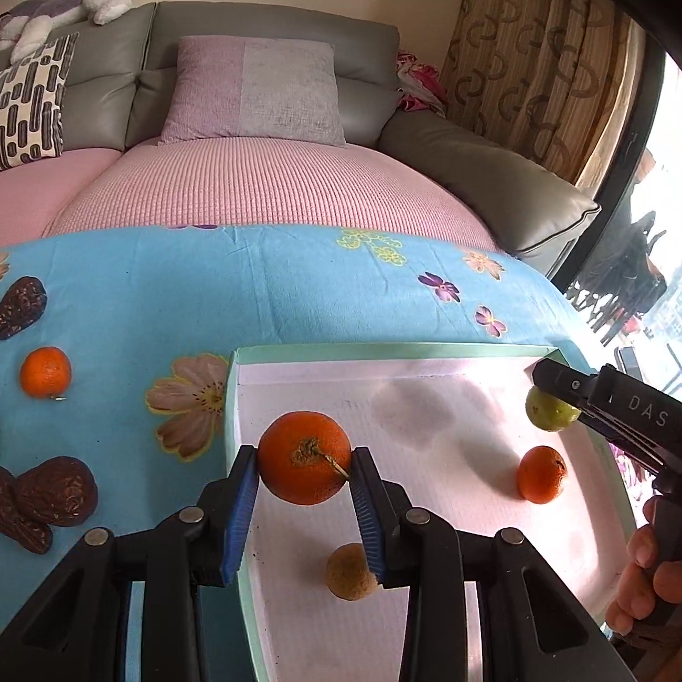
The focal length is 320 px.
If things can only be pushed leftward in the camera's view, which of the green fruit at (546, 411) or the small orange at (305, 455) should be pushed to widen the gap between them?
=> The small orange.
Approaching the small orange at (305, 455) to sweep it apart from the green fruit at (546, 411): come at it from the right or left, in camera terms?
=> Right.
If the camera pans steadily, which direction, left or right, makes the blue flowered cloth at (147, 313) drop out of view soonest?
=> Right.
